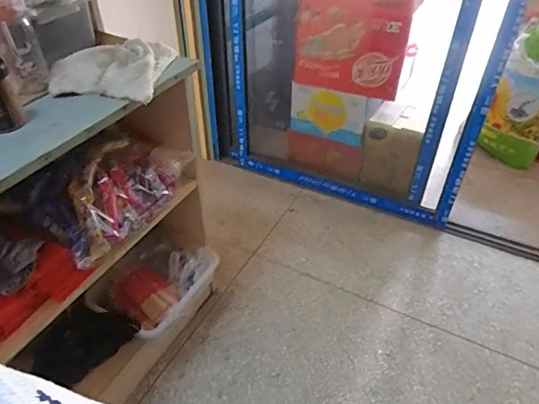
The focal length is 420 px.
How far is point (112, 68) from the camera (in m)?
0.840
